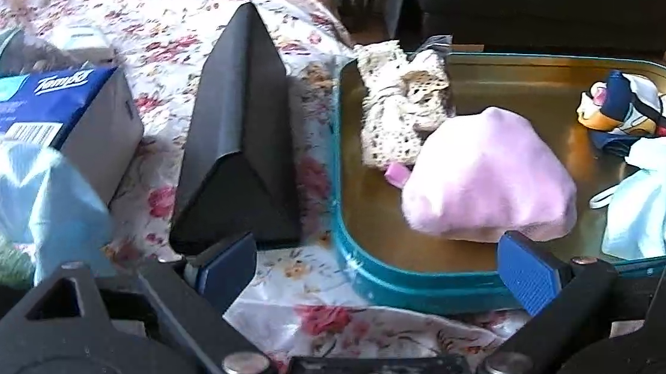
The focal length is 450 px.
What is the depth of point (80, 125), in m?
0.189
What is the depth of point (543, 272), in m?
0.102
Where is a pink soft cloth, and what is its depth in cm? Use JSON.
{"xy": [487, 176], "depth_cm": 19.5}
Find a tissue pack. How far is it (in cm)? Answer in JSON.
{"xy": [83, 114], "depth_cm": 19.3}
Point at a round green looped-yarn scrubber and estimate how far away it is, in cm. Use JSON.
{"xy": [16, 271], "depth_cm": 12.2}
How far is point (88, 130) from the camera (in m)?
0.197
